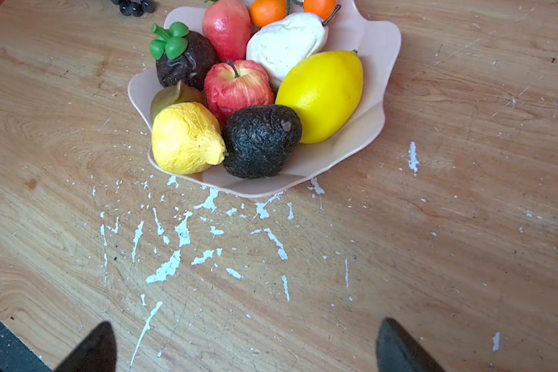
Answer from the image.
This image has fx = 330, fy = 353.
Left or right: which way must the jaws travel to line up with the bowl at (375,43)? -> right
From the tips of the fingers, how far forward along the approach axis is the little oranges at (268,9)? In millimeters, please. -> 305 mm
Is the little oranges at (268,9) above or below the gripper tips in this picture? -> above
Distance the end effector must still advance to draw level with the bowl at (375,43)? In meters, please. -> 0.249 m
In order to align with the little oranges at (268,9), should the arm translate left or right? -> right
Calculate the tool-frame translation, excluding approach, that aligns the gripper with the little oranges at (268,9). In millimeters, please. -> 27 mm to the right / 50 mm up
